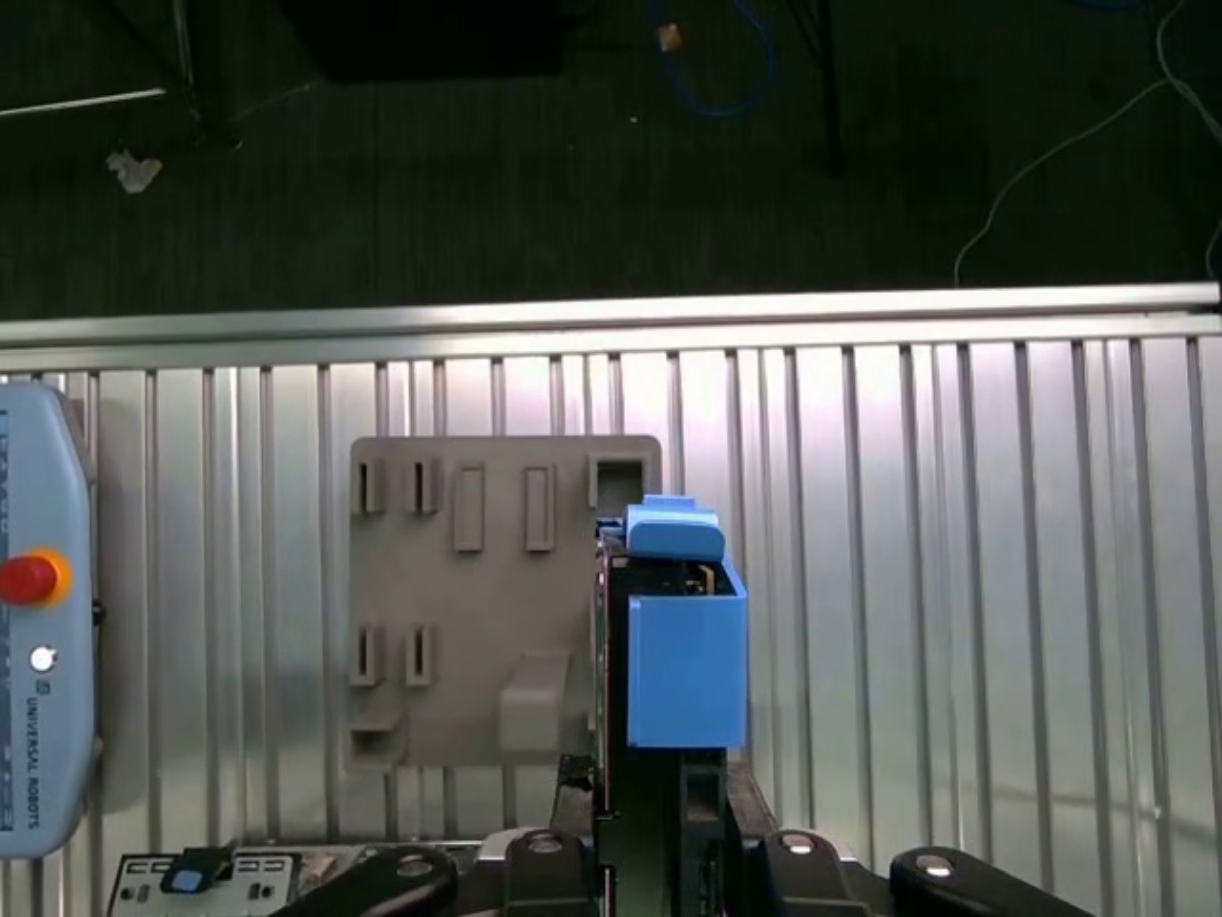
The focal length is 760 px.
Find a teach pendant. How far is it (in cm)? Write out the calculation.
Location: (37, 631)
Edges: (48, 386), (48, 853)
Size in pixels = 853 - 386 = 467 px
Physical size ≈ 28.8 cm
Distance from the camera = focal length * physical size / size in pixels = 760 * 28.8 / 467 = 46.9 cm
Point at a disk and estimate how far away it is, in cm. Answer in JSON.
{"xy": [678, 646], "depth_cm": 11.9}
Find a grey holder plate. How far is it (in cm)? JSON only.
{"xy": [478, 595], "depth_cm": 49.6}
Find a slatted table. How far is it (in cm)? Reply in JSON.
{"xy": [955, 574], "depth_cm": 50.9}
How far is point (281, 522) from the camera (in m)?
0.508
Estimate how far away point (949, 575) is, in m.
0.509
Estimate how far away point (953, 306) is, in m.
0.512
